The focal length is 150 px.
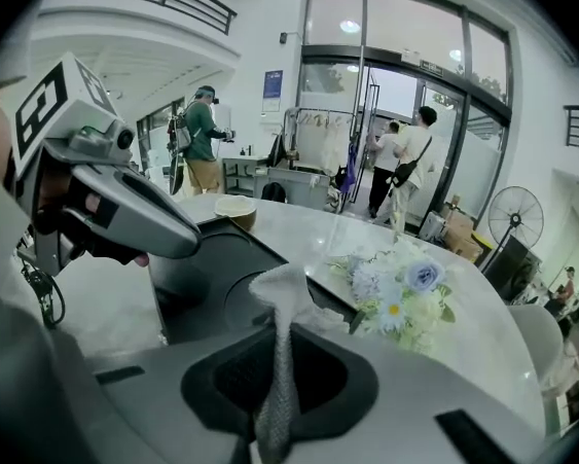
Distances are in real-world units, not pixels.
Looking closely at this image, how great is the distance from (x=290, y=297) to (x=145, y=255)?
13.6 centimetres

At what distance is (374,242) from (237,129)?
2920 mm

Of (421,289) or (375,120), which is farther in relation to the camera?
(375,120)

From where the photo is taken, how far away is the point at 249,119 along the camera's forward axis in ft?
7.373

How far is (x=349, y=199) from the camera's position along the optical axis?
2.557 m

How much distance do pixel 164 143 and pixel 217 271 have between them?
187.74 inches

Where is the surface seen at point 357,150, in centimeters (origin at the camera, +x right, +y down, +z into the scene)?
(104.5, -126.8, 219.2)

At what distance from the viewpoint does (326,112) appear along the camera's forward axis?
1.928 m

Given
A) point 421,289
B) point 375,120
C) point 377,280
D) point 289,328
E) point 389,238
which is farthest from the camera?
point 375,120

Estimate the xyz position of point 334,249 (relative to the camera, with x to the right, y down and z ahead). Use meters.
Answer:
(0.103, 0.039, 0.343)

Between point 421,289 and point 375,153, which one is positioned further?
point 375,153

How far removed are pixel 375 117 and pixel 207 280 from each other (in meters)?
2.827

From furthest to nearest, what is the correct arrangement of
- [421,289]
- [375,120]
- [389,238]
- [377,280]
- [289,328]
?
[375,120], [389,238], [377,280], [421,289], [289,328]

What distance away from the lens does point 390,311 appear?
0.136 metres

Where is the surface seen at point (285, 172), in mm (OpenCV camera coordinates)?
(-53, -825, 2093)

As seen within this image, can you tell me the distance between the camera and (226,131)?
5.322 feet

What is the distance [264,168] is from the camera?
7.093ft

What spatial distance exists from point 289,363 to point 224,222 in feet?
0.727

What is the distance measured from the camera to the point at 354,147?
2143 millimetres

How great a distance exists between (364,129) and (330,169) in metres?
0.855

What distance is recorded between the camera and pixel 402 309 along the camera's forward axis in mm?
133

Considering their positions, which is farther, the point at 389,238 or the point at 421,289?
the point at 389,238

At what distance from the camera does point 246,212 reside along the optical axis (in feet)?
1.077
